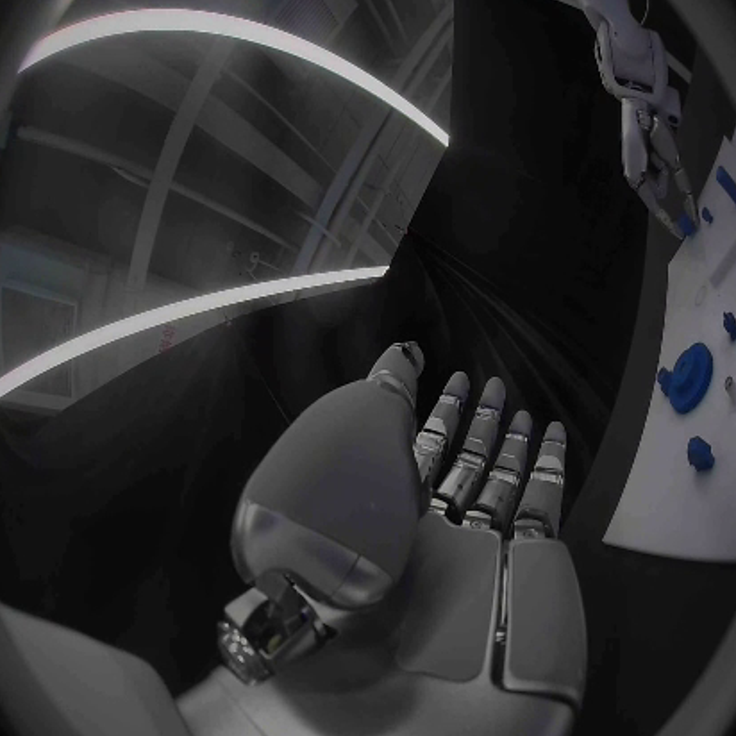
Tell me by how much the spot at pixel (577, 374) is farther from the camera than the spot at pixel (225, 458). (in meters) Round it.
about 0.3m
Distance between the spot at pixel (370, 117) and the spot at pixel (308, 142) please
(in meters) Round it.
about 1.0m
Can you tell how far the spot at pixel (520, 309) is from the camera in meters? Round it.
about 1.2m
what depth is the spot at pixel (370, 117) at
(in meters) Round it.
about 2.5m
Range to the spot at pixel (349, 242) in meters? Round it.
about 3.4m
Let me know the depth of the spot at pixel (308, 142). (in meters) Round it.
about 2.1m
Depth reading at the spot at pixel (283, 247) in meters? Round it.
about 2.7m
